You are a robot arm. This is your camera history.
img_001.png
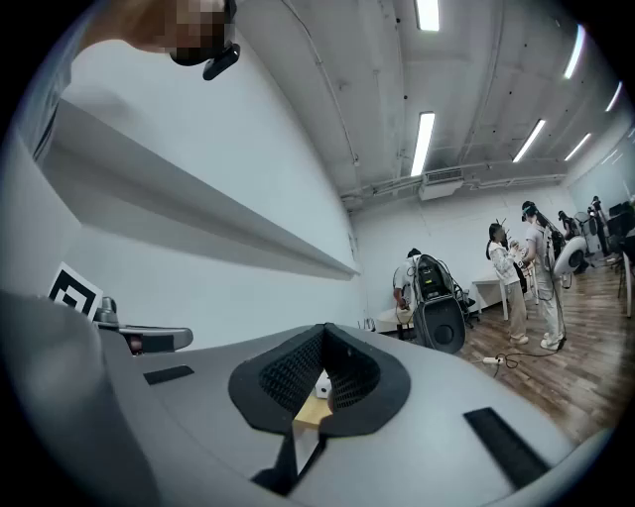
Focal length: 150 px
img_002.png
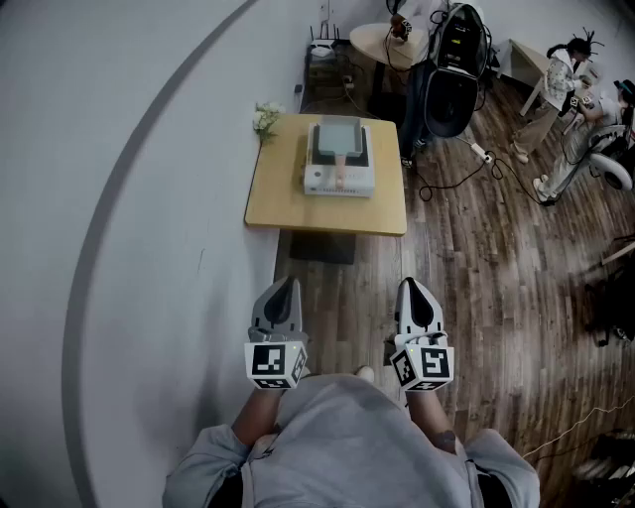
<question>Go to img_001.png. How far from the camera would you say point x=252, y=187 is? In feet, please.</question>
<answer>1.7 feet.</answer>
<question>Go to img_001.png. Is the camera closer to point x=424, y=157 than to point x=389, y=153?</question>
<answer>yes</answer>
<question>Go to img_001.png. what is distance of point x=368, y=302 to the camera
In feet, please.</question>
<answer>I'd say 10.3 feet.</answer>
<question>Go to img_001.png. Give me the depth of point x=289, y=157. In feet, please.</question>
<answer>Depth: 3.1 feet.</answer>
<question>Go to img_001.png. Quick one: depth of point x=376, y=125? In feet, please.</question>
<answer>The depth is 5.5 feet.</answer>
